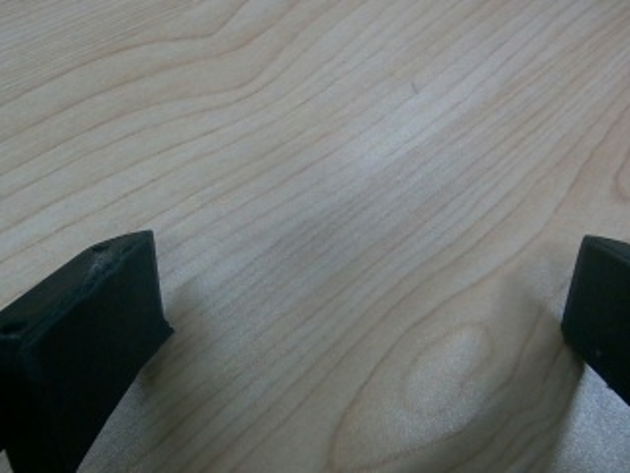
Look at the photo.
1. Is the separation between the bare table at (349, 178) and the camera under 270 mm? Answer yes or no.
Yes
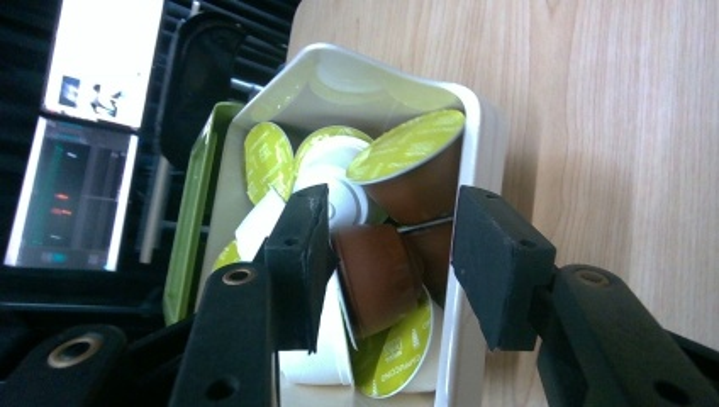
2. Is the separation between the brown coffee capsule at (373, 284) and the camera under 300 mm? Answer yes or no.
Yes
